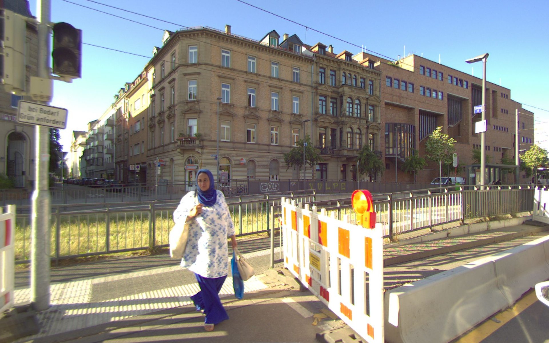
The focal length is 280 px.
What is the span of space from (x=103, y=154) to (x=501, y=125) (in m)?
88.9

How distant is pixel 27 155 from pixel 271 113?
22338mm

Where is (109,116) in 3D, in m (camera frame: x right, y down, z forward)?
(-34.75, -11.33, 58.49)

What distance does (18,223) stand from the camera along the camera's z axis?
27.0 ft

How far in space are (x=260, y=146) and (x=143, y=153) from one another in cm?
1785

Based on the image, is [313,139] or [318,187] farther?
[313,139]

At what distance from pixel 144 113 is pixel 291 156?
72.5 feet

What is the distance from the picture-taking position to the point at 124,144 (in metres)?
47.6

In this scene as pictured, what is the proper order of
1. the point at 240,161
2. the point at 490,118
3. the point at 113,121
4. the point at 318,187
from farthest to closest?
the point at 490,118 → the point at 113,121 → the point at 240,161 → the point at 318,187

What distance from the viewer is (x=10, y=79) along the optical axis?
2883 mm

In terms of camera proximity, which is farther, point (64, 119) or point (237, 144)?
point (237, 144)

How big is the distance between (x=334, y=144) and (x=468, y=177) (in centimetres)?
1526

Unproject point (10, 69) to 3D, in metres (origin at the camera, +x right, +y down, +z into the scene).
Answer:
(-2.72, -1.03, 2.88)

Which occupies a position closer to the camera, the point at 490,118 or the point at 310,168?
the point at 310,168

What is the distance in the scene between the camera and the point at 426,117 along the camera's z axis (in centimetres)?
4996

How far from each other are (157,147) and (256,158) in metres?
12.4

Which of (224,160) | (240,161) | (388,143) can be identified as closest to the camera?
(240,161)

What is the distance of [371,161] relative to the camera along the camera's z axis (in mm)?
34320

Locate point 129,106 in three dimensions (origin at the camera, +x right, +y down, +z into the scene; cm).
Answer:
(-2356, -1034, 4515)

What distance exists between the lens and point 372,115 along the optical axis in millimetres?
40936

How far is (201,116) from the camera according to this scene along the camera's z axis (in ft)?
92.9

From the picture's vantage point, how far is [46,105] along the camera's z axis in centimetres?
307

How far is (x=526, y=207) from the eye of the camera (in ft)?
31.1
